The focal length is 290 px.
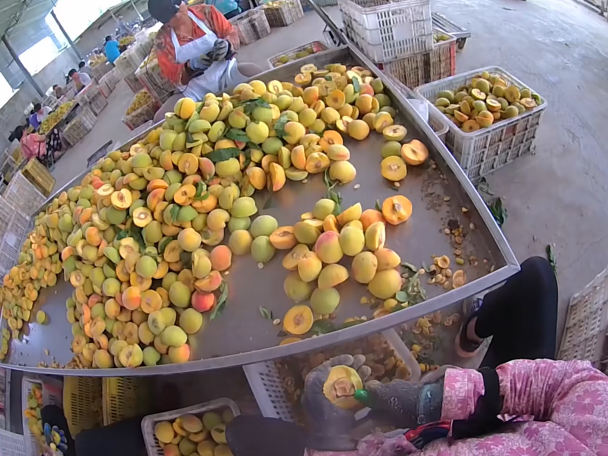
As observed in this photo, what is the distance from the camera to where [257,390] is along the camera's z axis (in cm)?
59.7

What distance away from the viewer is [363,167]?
727 millimetres

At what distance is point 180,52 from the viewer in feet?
3.85

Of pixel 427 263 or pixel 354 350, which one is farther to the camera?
pixel 354 350

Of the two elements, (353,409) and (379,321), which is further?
(379,321)

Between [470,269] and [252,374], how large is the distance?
543 mm

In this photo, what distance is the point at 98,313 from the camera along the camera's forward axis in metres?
0.65

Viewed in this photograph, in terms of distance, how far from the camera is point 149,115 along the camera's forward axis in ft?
6.17

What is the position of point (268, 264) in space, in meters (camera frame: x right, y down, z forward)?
(-0.080, 0.084, 0.655)

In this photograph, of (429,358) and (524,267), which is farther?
(429,358)

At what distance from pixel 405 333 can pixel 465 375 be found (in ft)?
1.88

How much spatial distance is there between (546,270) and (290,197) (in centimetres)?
64.3

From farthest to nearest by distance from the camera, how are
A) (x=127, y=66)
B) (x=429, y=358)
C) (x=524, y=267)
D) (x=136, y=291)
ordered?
(x=127, y=66) → (x=429, y=358) → (x=136, y=291) → (x=524, y=267)

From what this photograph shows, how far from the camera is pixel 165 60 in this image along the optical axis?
114.0 centimetres

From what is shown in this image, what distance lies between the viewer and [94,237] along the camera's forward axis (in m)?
0.70

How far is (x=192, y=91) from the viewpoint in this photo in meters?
1.33

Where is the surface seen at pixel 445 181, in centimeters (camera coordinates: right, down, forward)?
(33.9, -11.2, 63.0)

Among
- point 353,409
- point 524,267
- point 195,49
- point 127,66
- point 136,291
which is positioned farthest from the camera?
point 127,66

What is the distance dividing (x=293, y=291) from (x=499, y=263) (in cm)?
43.0

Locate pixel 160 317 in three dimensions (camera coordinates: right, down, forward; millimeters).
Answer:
(-335, 209, 592)

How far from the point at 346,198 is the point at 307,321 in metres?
0.31

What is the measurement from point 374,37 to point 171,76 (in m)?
1.00

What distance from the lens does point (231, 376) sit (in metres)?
0.96
